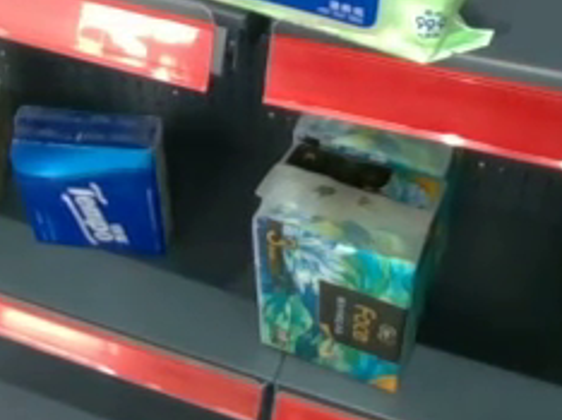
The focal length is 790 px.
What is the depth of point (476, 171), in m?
0.803
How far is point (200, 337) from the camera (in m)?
0.676
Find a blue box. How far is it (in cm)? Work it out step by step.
Location: (87, 162)
Edges: (85, 246), (97, 112)
Size in the image = √((97 - 85)² + (246 - 112)²) = 135 px
Physical size ≈ 12.5 cm
Depth = focal length × physical size / size in the image = 790 × 12.5 / 135 = 73.1 cm
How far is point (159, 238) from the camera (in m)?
0.720
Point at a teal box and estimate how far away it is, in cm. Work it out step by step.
Location: (339, 238)
Edges: (253, 236), (422, 290)
Size in the image = √((422 - 253)² + (290 - 236)²) = 177 px
Physical size ≈ 12.7 cm
Depth = focal length × physical size / size in the image = 790 × 12.7 / 177 = 56.7 cm
